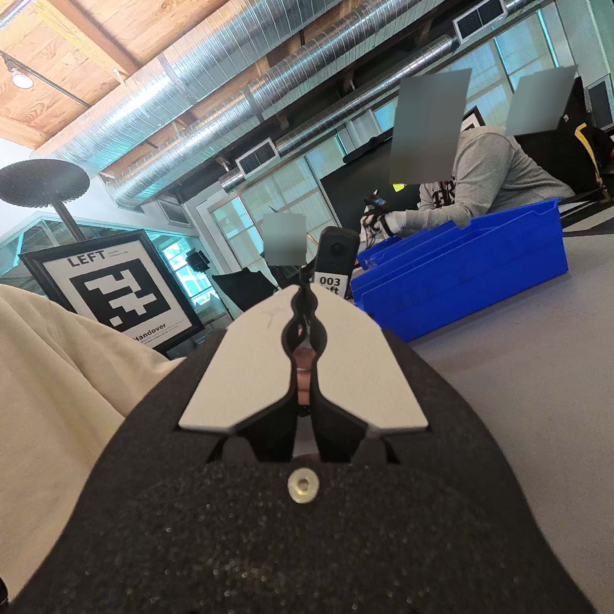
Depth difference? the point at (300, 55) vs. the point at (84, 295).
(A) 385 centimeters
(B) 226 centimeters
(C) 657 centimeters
B
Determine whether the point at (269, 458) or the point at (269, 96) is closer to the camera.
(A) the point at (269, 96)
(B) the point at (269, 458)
B
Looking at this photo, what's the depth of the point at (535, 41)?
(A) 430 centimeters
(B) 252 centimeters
A
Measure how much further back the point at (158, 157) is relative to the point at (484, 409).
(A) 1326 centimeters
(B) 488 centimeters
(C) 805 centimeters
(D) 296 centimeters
D
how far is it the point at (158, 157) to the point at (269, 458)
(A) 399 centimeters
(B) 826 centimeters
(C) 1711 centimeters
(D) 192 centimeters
A
